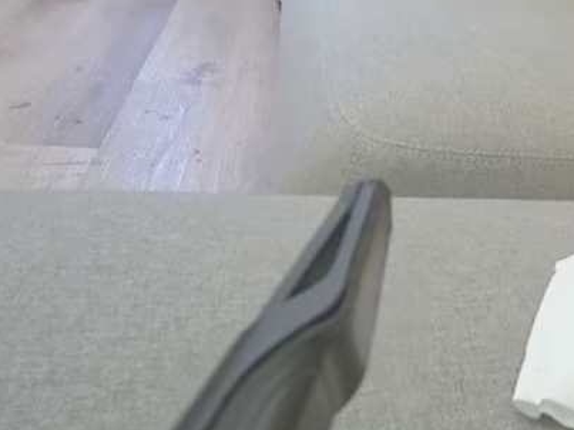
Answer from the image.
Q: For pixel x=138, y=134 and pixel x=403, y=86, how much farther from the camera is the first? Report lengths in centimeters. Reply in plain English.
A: Close to 66 cm.
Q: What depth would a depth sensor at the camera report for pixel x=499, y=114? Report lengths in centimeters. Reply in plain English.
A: Roughly 58 cm.
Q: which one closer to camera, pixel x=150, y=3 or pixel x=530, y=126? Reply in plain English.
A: Pixel x=530, y=126, I think.
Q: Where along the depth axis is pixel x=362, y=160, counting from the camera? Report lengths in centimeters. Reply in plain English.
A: It's roughly 58 cm from the lens.
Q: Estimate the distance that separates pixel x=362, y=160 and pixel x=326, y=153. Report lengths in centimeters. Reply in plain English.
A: I get 4 cm.
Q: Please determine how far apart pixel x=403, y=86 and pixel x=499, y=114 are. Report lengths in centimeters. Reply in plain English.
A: I'd say 9 cm.
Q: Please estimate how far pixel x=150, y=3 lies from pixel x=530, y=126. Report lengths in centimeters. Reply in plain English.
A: Roughly 154 cm in a straight line.
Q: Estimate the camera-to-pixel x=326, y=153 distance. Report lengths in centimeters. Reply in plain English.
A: The depth is 60 cm.
